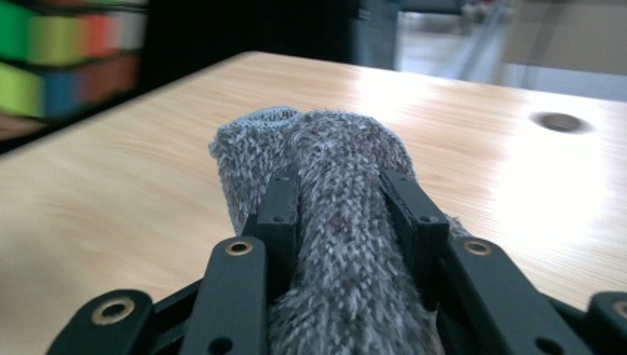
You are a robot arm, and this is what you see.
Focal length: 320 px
**Which one is farther, camera-wise: pixel column 442, row 31 or pixel column 287, row 292?**
Pixel column 442, row 31

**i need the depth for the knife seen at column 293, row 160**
I can't answer that: there isn't a knife in the photo.

**please estimate depth for the cloth seen at column 333, row 222**
79 millimetres

